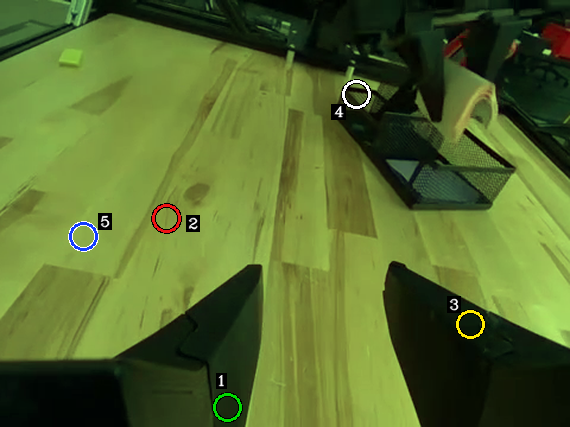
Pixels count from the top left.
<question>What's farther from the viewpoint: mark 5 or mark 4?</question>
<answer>mark 4</answer>
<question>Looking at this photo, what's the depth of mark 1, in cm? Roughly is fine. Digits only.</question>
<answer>7</answer>
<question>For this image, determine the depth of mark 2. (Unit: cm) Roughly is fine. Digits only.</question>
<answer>28</answer>
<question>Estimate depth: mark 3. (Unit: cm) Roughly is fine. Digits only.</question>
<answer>7</answer>
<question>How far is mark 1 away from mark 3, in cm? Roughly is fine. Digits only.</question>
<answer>5</answer>
